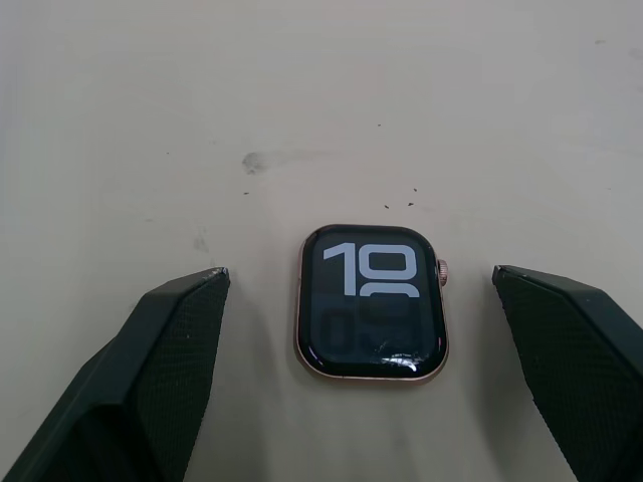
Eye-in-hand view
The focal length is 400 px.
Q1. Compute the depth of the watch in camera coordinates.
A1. about 96 mm

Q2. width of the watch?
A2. about 35 mm

